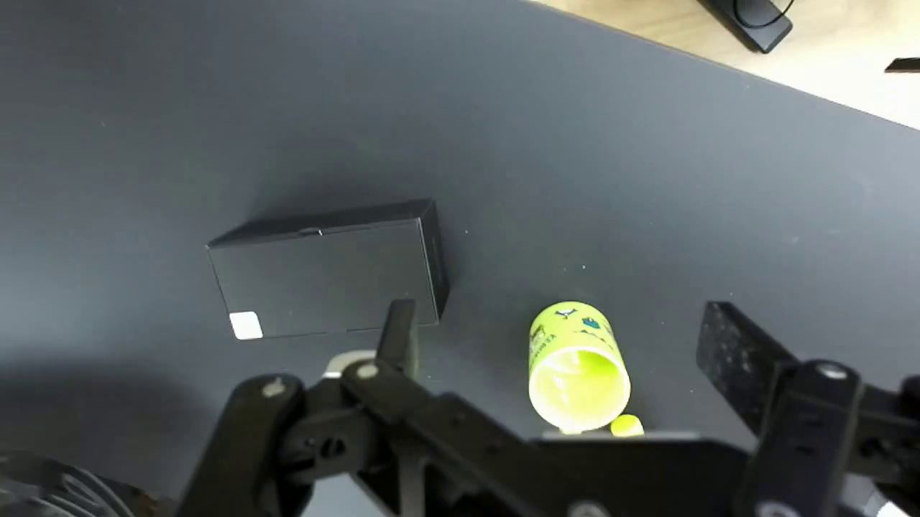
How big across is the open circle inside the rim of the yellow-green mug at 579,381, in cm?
about 7.9 cm
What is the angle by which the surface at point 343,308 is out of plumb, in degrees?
about 88°
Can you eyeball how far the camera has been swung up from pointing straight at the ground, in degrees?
about 21°
